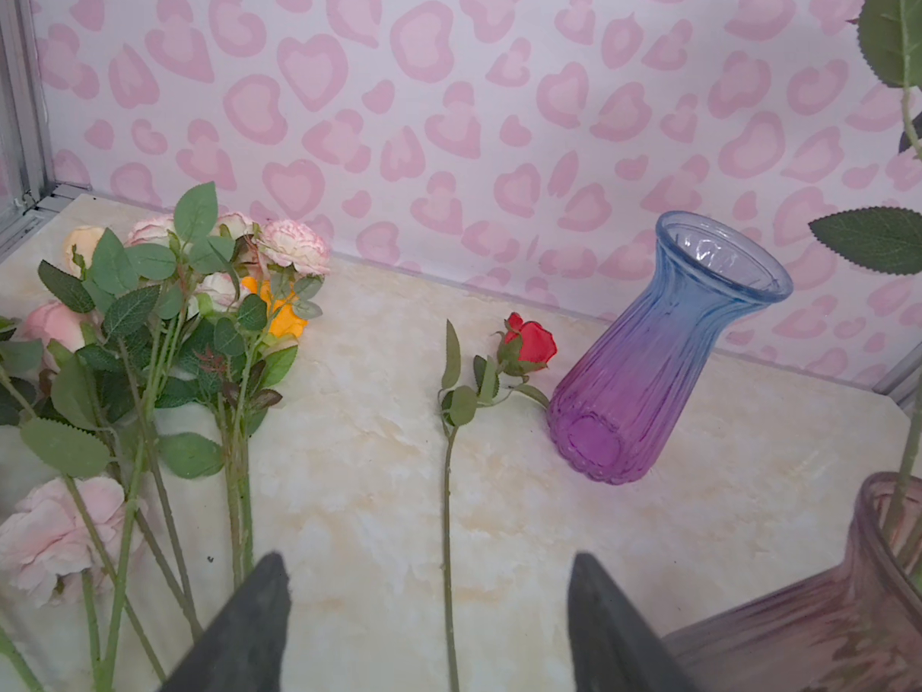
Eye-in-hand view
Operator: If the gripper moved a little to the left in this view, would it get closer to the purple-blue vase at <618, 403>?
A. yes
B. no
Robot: B.
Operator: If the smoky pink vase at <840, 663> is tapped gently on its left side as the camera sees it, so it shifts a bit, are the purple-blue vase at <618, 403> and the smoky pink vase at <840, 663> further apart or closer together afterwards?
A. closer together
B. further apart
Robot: B.
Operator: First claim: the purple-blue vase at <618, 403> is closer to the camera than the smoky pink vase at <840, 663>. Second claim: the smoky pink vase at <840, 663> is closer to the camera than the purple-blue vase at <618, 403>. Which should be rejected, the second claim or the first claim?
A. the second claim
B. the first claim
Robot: B.
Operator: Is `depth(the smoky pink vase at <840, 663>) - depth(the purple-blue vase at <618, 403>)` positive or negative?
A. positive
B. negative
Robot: B.
